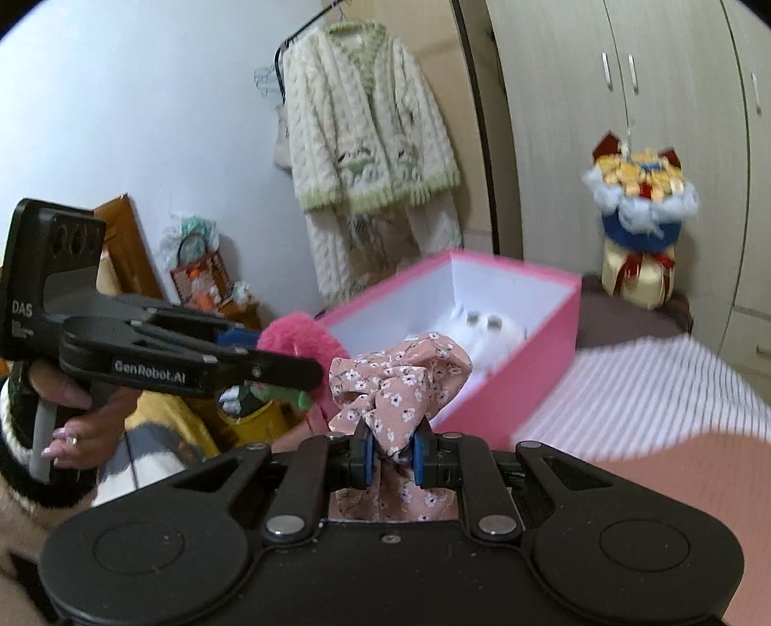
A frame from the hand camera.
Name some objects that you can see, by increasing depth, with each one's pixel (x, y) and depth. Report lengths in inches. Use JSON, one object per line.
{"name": "pink box", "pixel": [544, 302], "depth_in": 16.5}
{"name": "cream gift box", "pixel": [645, 280], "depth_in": 25.9}
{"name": "white knit cardigan", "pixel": [367, 131], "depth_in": 37.3}
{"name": "yellow bucket", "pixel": [269, 423], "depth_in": 47.2}
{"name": "brown handbag", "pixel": [209, 268], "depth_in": 49.2}

